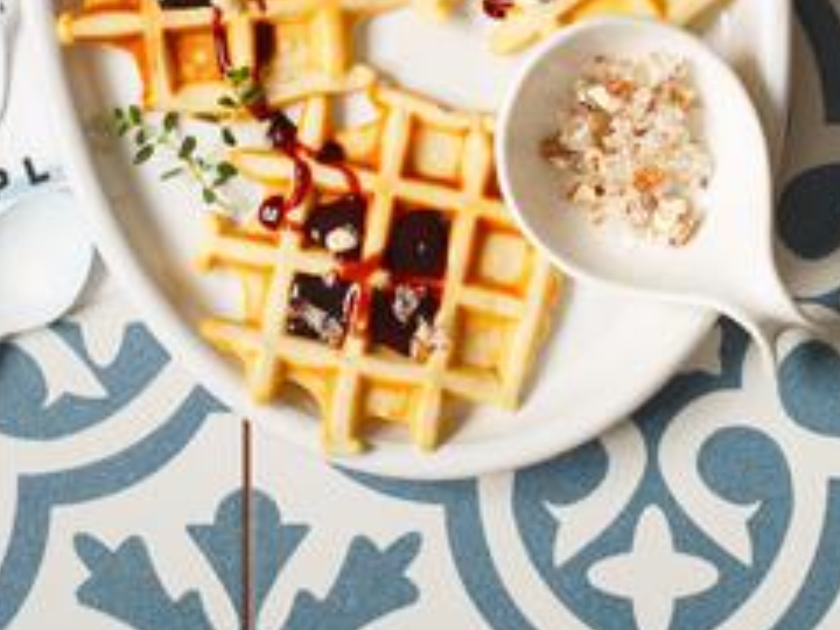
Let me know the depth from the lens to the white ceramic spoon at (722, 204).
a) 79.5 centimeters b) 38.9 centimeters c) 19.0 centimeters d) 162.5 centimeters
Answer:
a
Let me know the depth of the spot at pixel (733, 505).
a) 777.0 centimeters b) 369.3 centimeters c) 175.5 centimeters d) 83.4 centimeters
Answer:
d
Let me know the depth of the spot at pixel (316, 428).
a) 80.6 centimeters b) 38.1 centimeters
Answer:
a
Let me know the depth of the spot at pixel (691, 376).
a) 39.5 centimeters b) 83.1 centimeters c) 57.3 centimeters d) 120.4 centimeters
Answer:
b
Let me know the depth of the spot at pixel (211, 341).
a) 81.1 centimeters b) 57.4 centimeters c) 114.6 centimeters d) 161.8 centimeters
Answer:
a
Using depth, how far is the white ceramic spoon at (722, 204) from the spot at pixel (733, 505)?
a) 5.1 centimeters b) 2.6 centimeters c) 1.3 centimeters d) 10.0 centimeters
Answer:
d
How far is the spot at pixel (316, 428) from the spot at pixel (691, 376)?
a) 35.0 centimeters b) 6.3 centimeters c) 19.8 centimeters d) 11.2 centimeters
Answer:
d
